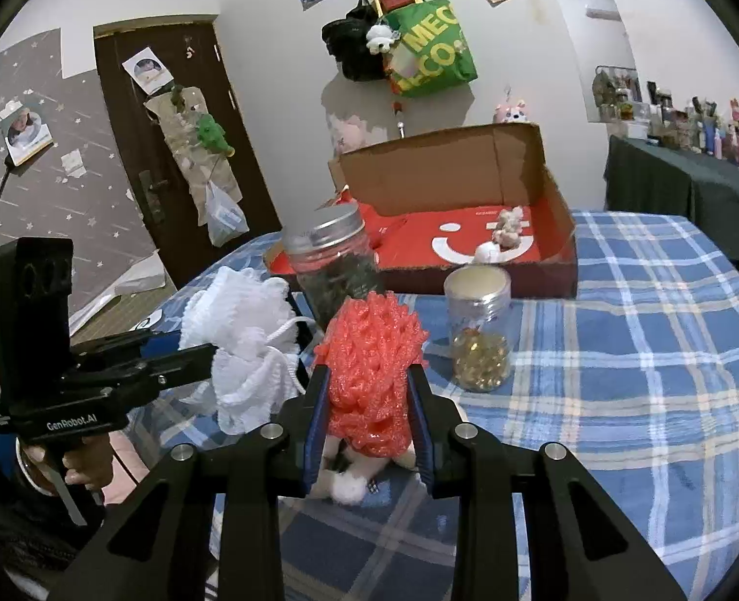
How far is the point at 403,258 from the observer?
38.6 cm

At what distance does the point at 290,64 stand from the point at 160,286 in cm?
127.2

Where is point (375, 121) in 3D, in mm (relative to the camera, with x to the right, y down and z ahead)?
(28, -834, 1223)

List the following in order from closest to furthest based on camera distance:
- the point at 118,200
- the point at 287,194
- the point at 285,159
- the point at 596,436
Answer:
the point at 596,436, the point at 118,200, the point at 285,159, the point at 287,194

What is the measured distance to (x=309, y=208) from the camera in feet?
5.532

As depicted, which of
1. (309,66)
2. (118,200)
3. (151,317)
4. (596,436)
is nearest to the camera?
(596,436)

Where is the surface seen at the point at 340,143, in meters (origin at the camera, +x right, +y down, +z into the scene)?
(-0.136, -0.729, 1.264)

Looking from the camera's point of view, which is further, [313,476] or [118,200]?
[118,200]

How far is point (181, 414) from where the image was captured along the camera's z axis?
24.4 cm

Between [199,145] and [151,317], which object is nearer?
[151,317]

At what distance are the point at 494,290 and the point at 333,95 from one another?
1463 millimetres

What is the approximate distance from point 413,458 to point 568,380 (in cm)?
11.9

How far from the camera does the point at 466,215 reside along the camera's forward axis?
18.07 inches

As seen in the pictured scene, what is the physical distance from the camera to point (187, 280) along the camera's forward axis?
1.259 metres

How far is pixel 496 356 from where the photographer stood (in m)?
0.178

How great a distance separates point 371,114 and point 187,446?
1.461 m

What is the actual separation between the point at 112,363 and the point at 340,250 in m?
0.179

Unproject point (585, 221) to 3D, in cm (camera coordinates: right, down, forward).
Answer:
(31.8, -11.5, 34.7)

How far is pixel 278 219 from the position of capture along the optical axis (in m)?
1.812

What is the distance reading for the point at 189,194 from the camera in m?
1.234

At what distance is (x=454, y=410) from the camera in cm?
8.9

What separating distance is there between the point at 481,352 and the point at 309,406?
0.124m

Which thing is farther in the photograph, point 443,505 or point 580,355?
point 580,355
